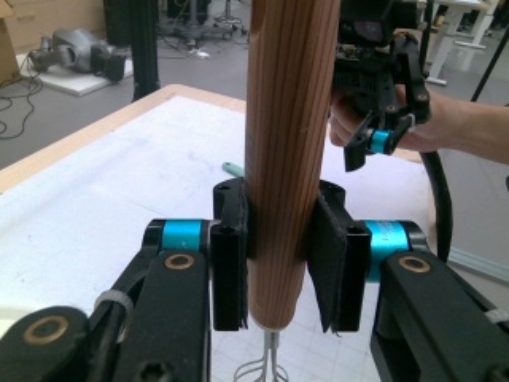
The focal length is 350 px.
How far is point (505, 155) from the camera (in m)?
0.35
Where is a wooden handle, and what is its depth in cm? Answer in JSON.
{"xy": [295, 26], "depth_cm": 7.1}
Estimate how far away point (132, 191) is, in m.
0.46
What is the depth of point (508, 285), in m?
1.28
